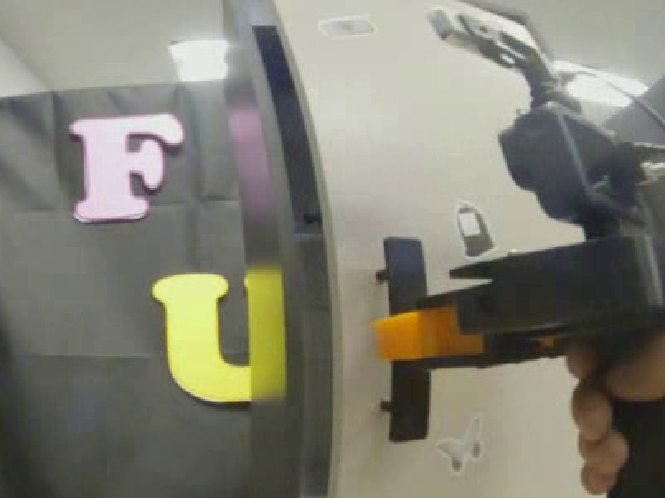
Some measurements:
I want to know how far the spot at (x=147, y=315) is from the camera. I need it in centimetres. approximately 105.7 cm
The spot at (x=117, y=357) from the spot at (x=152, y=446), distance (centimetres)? approximately 22.5 cm
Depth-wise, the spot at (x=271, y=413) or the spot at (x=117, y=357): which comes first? the spot at (x=271, y=413)
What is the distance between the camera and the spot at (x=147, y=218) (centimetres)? approximately 113.9 cm
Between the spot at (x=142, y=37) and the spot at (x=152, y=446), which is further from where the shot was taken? the spot at (x=142, y=37)
